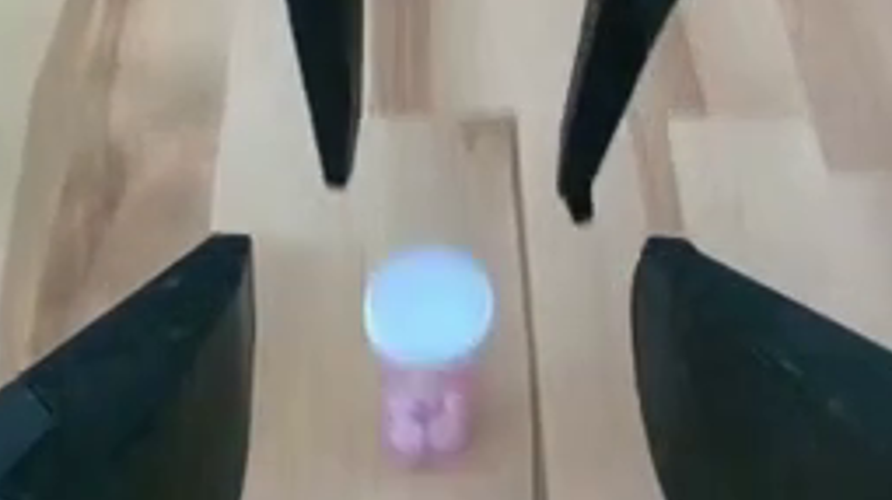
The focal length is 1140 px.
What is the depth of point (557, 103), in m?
0.340
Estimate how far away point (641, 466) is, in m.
0.269
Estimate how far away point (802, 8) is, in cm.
36.2
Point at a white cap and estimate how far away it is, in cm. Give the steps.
Position in the image: (428, 298)
Opposite edges: (365, 307), (491, 307)
Span in the image = 491 - 365 = 126 px
True span: about 2.5 cm
Depth = focal length * true span / span in the image = 1140 * 2.5 / 126 = 22.6 cm
